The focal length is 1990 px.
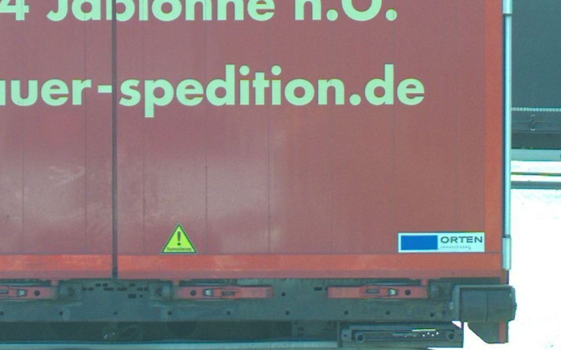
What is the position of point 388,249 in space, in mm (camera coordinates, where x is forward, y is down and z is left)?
(6660, 247, -361)

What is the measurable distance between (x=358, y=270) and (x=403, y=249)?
327 millimetres

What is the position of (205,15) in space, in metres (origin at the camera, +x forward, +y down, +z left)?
(6.47, -0.52, 0.24)

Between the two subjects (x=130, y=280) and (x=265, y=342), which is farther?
(x=265, y=342)

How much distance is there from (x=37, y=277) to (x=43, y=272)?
5 centimetres

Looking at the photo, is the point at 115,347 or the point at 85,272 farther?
the point at 115,347

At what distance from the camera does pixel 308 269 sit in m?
6.32

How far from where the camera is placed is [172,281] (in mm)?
6326

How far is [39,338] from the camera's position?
8494mm

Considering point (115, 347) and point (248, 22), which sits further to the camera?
point (115, 347)

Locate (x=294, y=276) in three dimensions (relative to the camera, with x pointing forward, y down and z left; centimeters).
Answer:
(632, 32, -4)

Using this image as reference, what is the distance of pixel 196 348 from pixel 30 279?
7.29 ft

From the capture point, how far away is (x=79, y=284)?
628cm

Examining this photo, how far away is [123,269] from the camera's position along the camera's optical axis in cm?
629

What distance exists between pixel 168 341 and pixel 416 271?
7.69 ft

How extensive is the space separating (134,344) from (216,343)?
355 mm

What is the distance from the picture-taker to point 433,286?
21.1ft

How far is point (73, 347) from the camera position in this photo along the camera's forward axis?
334 inches

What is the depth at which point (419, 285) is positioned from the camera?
6.40 meters

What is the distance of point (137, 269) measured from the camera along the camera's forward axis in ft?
20.7

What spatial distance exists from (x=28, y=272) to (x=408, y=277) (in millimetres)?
1206
